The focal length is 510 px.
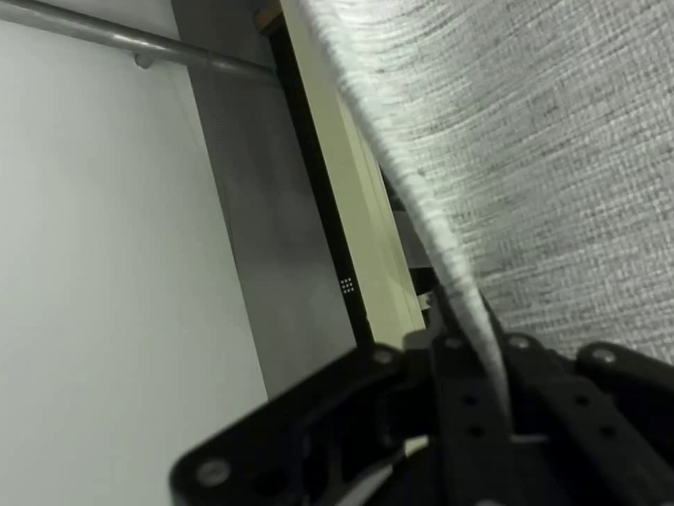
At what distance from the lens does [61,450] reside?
2.204 feet

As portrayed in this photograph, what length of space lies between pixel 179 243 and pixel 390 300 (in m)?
0.386

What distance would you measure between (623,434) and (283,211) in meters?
1.308

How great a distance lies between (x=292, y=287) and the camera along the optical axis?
4.300 ft

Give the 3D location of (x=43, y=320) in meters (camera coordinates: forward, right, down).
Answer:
(0.702, -0.389, 0.089)

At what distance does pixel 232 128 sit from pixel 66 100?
1.795 feet

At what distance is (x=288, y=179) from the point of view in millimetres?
1427

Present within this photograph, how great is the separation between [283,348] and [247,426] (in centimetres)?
117.4

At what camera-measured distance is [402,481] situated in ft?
0.283

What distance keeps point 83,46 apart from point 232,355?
0.586 meters

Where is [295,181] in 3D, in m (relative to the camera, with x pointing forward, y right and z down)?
(1.440, -0.114, -0.198)

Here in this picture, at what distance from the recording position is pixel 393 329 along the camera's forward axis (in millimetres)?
926

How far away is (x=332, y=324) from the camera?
1.353 meters

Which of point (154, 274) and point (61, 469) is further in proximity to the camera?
point (154, 274)

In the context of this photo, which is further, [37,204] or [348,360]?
[37,204]

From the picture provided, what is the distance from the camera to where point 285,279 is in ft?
4.290

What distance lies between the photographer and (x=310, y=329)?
1.304 meters

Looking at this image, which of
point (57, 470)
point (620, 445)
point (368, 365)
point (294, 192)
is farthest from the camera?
point (294, 192)

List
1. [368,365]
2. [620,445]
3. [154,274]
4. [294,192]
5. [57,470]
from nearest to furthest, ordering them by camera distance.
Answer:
[620,445]
[368,365]
[57,470]
[154,274]
[294,192]

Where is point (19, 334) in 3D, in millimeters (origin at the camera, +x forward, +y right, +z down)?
(673, -403, 103)

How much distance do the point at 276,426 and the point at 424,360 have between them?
0.045 m

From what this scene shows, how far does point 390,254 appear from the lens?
967 millimetres
